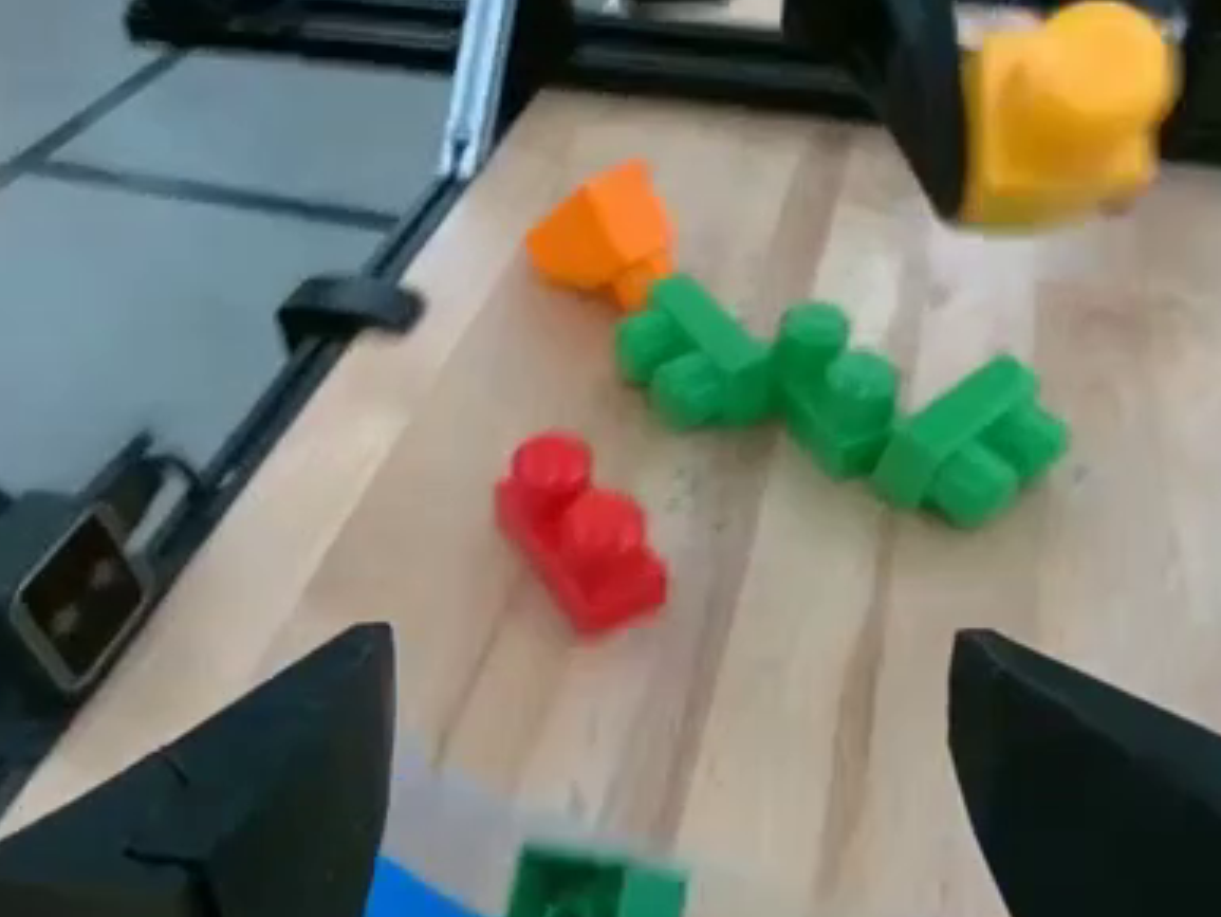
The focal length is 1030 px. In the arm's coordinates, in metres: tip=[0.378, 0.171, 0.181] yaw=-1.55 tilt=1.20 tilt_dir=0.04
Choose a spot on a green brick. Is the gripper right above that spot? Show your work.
Green brick: pixel (594, 905)
Spot straight below the gripper: below the picture
Gap right in the picture ~ -0.013 m
Gap up in the picture ~ 0.027 m
Picture right, in the arm's axes = (cos(yaw), sin(yaw)) = (cos(-1.55), sin(-1.55)) = (0.021, -1.000)
Picture up, in the arm's axes = (-sin(yaw), cos(yaw)) = (1.000, 0.021)
Move = gap right * picture right + gap up * picture up = -0.013 * (0.021, -1.000) + 0.027 * (1.000, 0.021) = (0.027, 0.014) m
Goal = tip + move = (0.378, 0.171) + (0.027, 0.014) = (0.405, 0.185) m
Distance to move = sqrt(0.027**2 + 0.014**2) = 0.030 m
Lined up (within 0.02 m)? 0.030 >= 0.02, so no
